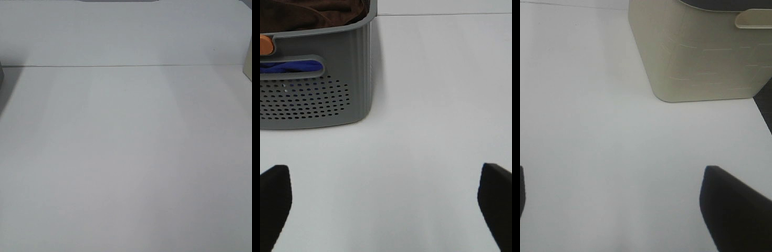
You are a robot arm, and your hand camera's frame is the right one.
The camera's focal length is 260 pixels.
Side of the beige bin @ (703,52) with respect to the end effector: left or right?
right
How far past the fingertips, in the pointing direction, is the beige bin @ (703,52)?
approximately 11.4 inches
